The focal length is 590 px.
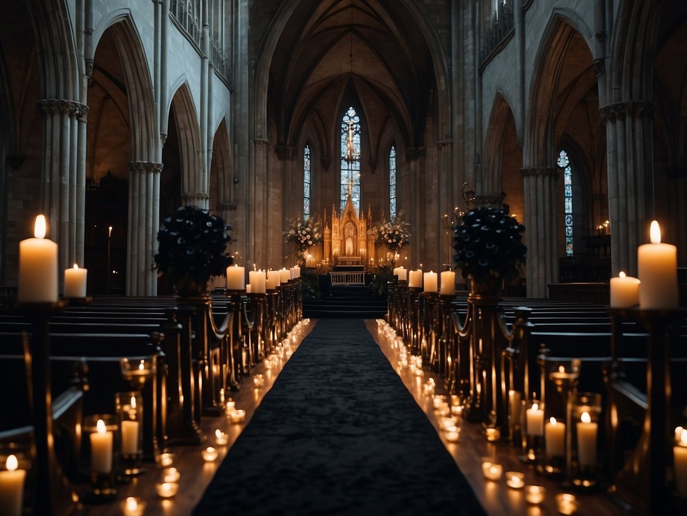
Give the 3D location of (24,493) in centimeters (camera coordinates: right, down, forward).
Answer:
(-147, 108, 270)

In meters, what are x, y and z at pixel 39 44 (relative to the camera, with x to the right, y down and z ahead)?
(-5.13, -3.60, 9.88)

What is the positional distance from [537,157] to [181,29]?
9.90 meters

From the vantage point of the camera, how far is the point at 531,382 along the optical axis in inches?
181

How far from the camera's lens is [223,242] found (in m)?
4.99

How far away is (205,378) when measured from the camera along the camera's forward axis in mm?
5275

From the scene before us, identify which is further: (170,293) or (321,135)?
(321,135)

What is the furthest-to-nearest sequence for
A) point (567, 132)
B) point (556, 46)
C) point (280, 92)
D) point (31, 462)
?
point (280, 92), point (567, 132), point (556, 46), point (31, 462)

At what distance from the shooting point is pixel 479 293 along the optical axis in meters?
4.84

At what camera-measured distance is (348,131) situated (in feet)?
99.5

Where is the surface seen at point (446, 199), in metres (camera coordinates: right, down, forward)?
(3.70, -2.09, 20.96)

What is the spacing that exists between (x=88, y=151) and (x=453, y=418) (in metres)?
18.7

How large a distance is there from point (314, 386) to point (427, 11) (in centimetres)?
1867

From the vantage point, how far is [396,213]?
32319mm

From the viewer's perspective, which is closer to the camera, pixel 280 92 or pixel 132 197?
pixel 132 197

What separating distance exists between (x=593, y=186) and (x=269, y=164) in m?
14.2

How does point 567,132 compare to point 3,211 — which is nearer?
point 3,211

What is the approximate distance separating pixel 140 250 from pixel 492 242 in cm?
1071

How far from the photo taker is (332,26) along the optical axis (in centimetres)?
2737

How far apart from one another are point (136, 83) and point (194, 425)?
1144 cm

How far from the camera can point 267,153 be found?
27164 mm

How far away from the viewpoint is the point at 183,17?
628 inches

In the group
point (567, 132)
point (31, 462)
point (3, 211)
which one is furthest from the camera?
point (567, 132)
